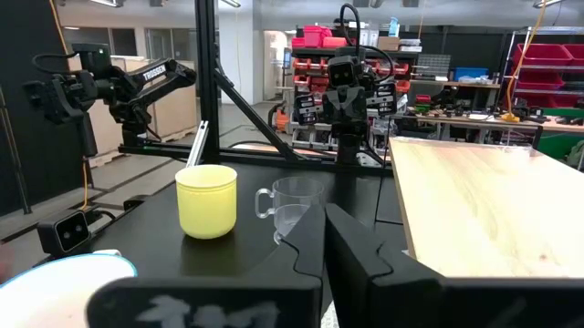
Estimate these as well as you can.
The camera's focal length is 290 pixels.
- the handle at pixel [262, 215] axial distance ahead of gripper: 289 mm
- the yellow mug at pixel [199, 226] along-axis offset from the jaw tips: 262 mm
